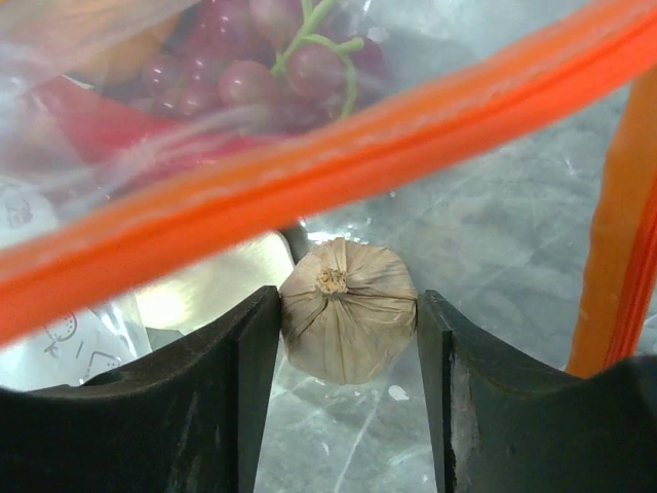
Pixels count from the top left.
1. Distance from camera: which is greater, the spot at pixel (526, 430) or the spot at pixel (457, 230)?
Looks like the spot at pixel (457, 230).
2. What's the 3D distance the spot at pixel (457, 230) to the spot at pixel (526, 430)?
It's about 12.1 centimeters.
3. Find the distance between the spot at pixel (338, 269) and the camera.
About 14.2 centimeters.
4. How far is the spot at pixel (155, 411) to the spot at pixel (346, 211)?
It comes to 12.9 centimeters.
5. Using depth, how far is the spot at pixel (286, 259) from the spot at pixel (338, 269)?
Best guess: 5.0 centimeters.
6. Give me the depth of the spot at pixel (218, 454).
That's 8.9 centimeters.
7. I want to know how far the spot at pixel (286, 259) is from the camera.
That's 18.8 centimeters.
